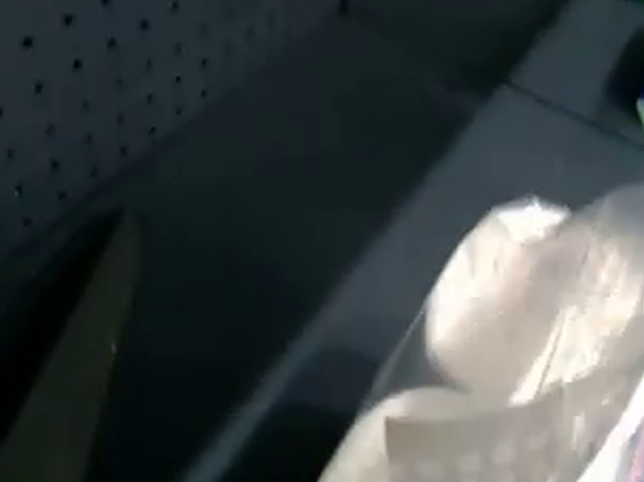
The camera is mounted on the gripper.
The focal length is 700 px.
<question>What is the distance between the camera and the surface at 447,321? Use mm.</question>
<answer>188 millimeters</answer>
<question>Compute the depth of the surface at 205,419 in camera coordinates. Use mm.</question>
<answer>328 millimeters</answer>
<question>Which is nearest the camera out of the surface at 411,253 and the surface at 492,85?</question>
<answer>the surface at 411,253</answer>
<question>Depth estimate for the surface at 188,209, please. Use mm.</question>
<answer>417 millimeters</answer>
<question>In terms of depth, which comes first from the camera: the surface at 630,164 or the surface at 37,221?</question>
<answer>the surface at 37,221</answer>
